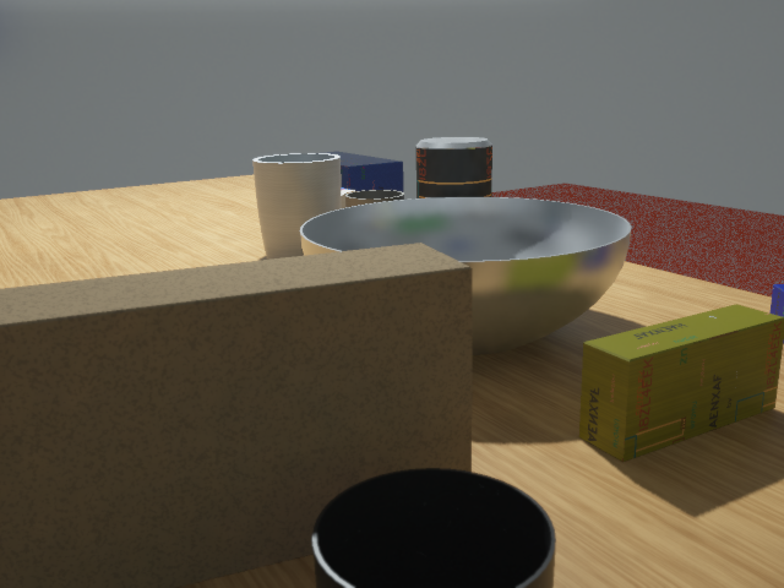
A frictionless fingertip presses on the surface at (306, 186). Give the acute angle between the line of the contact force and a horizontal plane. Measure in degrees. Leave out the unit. 1
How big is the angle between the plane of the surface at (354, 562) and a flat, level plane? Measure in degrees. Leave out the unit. 88
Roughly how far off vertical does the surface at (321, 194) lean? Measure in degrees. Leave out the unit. 2
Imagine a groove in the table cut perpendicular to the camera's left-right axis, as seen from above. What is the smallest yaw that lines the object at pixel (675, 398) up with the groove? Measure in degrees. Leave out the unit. 61
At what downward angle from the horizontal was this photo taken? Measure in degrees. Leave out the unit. 16
